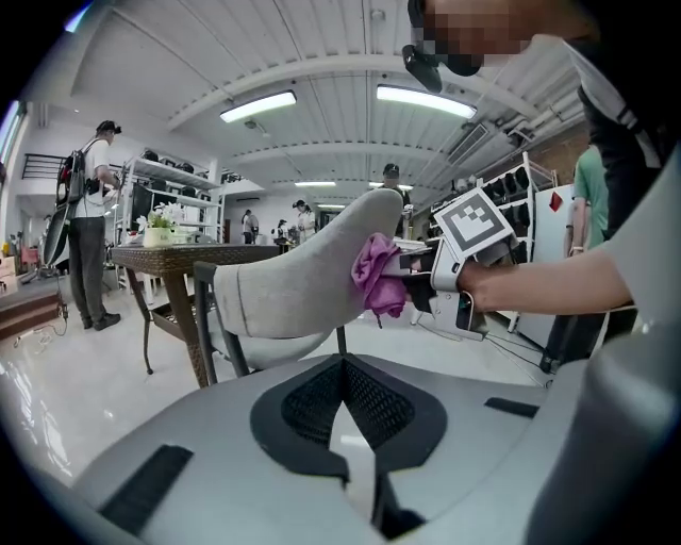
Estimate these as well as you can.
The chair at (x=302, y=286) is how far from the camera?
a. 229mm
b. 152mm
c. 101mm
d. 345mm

a

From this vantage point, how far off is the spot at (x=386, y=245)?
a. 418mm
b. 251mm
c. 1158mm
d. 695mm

b

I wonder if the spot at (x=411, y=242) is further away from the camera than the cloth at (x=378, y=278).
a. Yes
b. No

a

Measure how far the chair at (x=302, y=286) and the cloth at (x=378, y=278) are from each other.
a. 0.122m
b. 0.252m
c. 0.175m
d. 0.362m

a

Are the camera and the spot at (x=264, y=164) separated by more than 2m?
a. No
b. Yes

b

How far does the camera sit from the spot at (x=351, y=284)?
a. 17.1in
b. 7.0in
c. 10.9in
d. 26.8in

c

